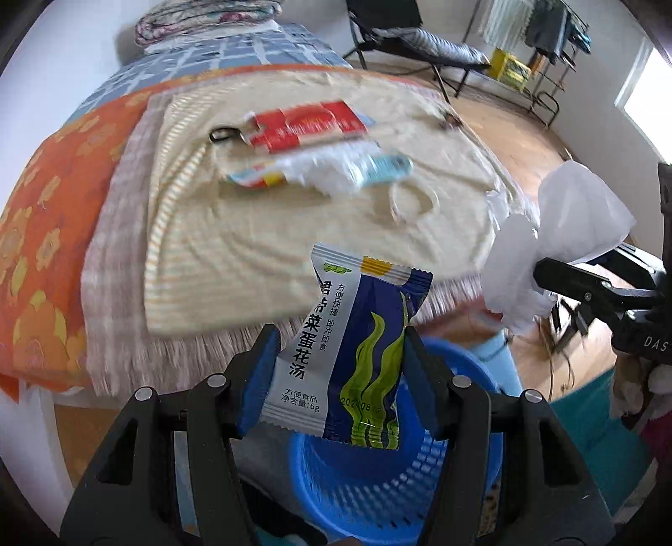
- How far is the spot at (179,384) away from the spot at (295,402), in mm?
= 134
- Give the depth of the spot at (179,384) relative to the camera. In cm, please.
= 16.3
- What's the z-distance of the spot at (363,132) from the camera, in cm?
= 31.7
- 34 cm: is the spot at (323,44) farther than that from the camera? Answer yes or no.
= yes
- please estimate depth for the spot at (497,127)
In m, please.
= 1.332
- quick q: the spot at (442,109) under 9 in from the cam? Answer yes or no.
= no
